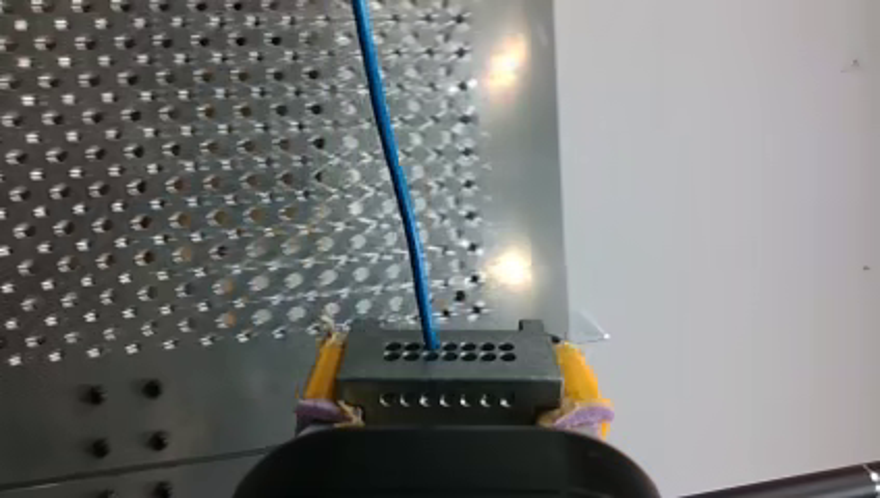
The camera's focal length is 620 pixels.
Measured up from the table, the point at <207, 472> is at 0.016m.
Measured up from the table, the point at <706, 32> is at 0.000m.
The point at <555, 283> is 0.015m above the table.
